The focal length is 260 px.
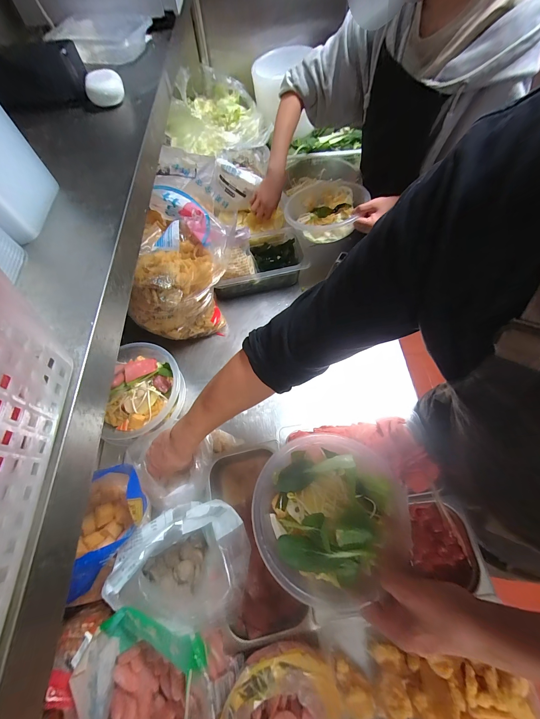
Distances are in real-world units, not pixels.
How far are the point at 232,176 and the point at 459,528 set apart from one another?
41.47 inches

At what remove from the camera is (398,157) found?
0.82 metres

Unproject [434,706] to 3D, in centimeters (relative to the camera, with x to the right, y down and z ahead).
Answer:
(25.5, 53.8, 41.0)

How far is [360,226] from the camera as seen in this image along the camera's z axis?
67.7 centimetres

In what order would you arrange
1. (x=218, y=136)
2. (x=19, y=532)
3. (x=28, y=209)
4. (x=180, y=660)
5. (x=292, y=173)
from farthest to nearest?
(x=292, y=173) > (x=218, y=136) > (x=180, y=660) > (x=28, y=209) > (x=19, y=532)

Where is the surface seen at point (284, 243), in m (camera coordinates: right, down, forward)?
(0.046, -0.367, 0.840)

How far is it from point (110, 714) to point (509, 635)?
1.755ft

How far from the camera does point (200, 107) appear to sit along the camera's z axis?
1.04 m

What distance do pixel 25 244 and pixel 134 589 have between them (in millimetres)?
492

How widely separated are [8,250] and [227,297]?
616 mm

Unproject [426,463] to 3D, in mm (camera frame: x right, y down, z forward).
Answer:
(317, 211, 536)

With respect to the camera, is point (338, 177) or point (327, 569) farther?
point (338, 177)

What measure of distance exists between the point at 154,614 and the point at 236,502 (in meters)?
0.23

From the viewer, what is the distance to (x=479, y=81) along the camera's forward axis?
480mm

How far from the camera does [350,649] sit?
1.588 ft

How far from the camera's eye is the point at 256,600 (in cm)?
47.9

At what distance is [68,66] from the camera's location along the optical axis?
0.35 meters

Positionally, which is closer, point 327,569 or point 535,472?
point 535,472

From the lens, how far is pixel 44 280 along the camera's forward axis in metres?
0.24

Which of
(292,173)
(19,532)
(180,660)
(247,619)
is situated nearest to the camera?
(19,532)

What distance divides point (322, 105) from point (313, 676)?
123.6 centimetres

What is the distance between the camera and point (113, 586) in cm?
37.5

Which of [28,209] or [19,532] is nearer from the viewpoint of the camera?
[19,532]
